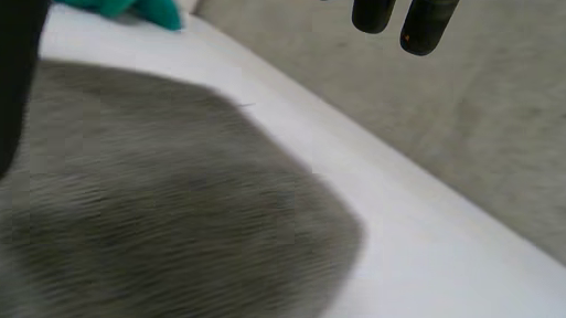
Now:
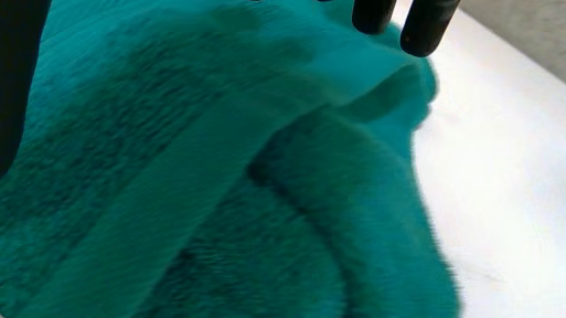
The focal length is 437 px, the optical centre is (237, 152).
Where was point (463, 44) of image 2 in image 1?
[465, 228]
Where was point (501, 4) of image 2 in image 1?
[486, 185]
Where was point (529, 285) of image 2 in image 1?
out of view
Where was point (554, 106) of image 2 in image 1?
[563, 294]
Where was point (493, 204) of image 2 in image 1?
out of view
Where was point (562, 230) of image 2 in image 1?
out of view
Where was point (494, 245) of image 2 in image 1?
out of view
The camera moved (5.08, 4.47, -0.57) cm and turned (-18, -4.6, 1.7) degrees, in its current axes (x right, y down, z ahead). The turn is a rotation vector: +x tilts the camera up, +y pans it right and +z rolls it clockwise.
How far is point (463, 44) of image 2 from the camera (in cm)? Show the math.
Match in image 1: (465, 228)
Lens distortion: small
With the camera's turn undone = (465, 228) rotated by (18, 4.6, -1.7) degrees = (511, 82)
Shift in x = 511 − 463 = 48 px
Pixels from centre = 511 − 237 = 274 px
Depth = (focal length × move right − pixels from centre × move ahead) / shift = (437 × 5.08 − 274 × (-0.57)) / 48 = (2219.96 − (-156.18)) / 48 = 2376.14 / 48 = 49.5 cm
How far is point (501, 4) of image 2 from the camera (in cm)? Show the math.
Match in image 1: (486, 185)
Lens distortion: small
With the camera's turn undone = (486, 185) rotated by (18, 4.6, -1.7) degrees = (542, 35)
Shift in x = 542 − 501 = 41 px
Pixels from centre = 542 − 237 = 305 px
Depth = (focal length × move right − pixels from centre × move ahead) / shift = (437 × 5.08 − 305 × (-0.57)) / 41 = (2219.96 − (-173.85)) / 41 = 2393.81 / 41 = 58.4 cm
